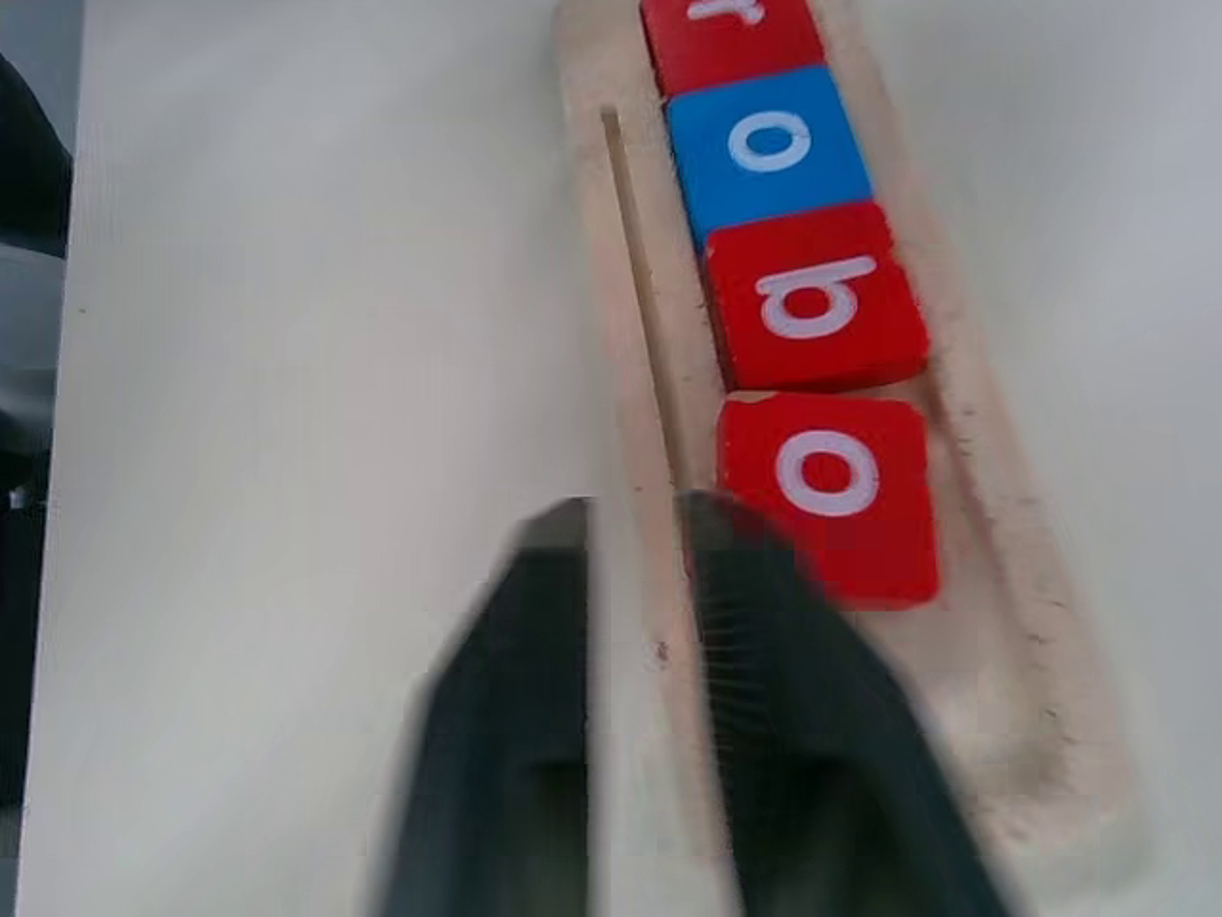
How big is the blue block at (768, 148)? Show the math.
Actual size ≈ 3.3 cm
Edge pixels: (678, 175), (848, 125)
Size in the image = √((848 - 678)² + (175 - 125)²) = 177 px
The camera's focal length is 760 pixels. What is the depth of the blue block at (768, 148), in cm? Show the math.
Depth = focal length × actual size / size in the image = 760 × 3.3 / 177 = 14.2 cm
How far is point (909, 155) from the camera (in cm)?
14.3
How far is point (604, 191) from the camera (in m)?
0.15
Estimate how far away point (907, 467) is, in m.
0.11
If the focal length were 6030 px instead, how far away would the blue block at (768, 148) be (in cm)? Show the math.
Depth = focal length × actual size / size in the image = 6030 × 3.3 / 177 = 112.4 cm
